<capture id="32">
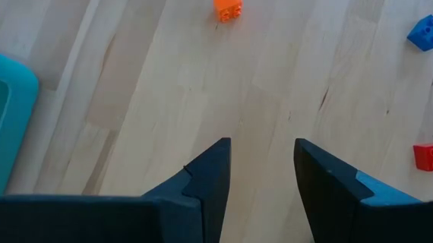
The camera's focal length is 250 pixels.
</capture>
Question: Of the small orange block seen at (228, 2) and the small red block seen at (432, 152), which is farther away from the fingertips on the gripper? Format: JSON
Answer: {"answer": "small red block"}

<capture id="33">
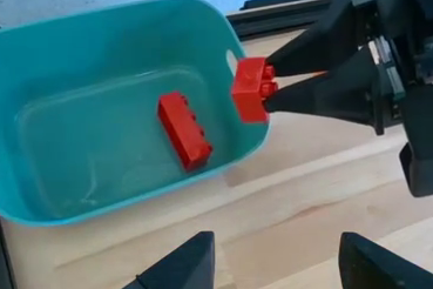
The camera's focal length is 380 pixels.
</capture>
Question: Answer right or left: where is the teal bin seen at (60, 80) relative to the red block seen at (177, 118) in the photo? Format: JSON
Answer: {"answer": "left"}

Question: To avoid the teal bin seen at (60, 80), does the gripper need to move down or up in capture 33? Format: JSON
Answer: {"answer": "down"}

